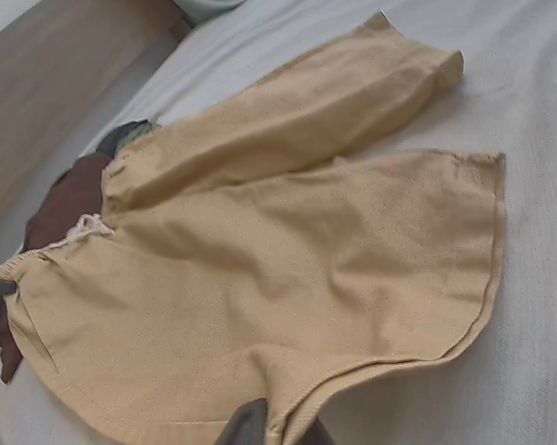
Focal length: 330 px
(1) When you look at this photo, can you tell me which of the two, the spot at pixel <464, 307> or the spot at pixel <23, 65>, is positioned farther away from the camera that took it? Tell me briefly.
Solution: The spot at pixel <23, 65> is further away.
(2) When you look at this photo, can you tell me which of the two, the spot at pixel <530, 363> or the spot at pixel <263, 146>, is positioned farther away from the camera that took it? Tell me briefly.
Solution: The spot at pixel <263, 146> is further away.
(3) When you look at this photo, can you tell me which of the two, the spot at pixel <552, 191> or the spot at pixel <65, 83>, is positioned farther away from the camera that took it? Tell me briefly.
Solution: The spot at pixel <65, 83> is further away.
